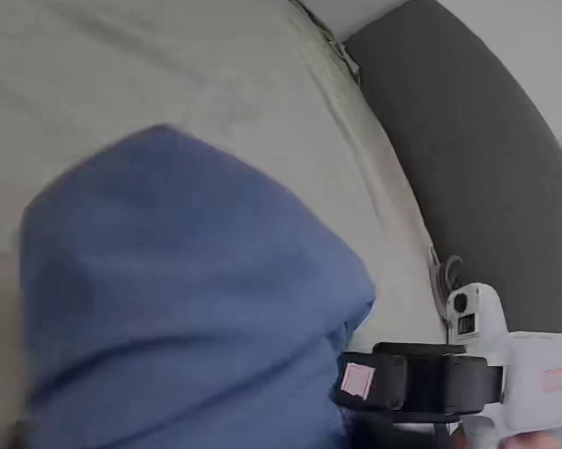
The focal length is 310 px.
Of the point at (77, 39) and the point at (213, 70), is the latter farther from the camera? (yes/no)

yes

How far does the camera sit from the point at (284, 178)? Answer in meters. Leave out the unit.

0.255

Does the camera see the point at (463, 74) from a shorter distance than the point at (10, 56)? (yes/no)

no

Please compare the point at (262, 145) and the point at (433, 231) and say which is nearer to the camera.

point at (262, 145)

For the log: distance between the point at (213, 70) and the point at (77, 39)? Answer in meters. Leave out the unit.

0.121

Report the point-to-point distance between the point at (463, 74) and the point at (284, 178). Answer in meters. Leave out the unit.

1.004

